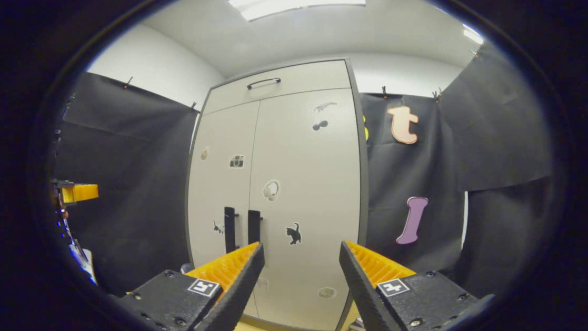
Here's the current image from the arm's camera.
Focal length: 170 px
Prompt: Depth estimate for pixel <411, 204>, please. Report lengths in cm. Number only.
Response: 66.8

Prompt: Tell me the distance between the camera and pixel <338, 113>. Report lengths in cm. Number only.
Response: 37.7

Prompt: Is pixel <424, 119> further back in the scene than pixel <216, 244>?
Response: Yes.

